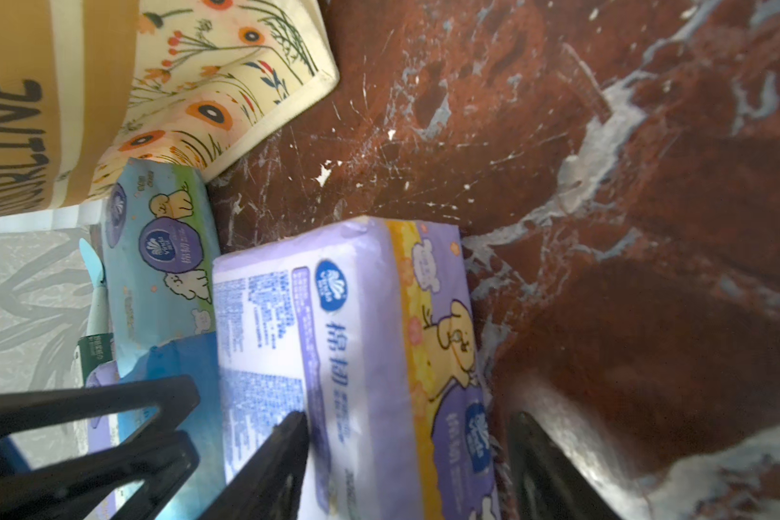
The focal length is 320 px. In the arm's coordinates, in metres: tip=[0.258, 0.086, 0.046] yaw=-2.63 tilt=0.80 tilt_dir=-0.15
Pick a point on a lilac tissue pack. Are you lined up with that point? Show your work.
Lilac tissue pack: pixel (344, 316)
Going straight down, the gripper lands at: (406, 425)
Error right in the image ≈ -0.007 m
Error up in the image ≈ 0.032 m
Image right, in the arm's axes = (cos(yaw), sin(yaw)) = (cos(-2.63), sin(-2.63)) = (-0.872, -0.490)
Image up, in the arm's axes = (-sin(yaw), cos(yaw)) = (0.490, -0.872)
Move = error right * image right + error up * image up = -0.007 * (-0.872, -0.490) + 0.032 * (0.490, -0.872) = (0.022, -0.024) m
Target = tip + move = (0.258, 0.086) + (0.022, -0.024) = (0.280, 0.062) m
Length of the move = sqrt(0.022^2 + (-0.024)^2) = 0.033 m
Lined up (within 0.02 m)? 0.033 >= 0.02, so no
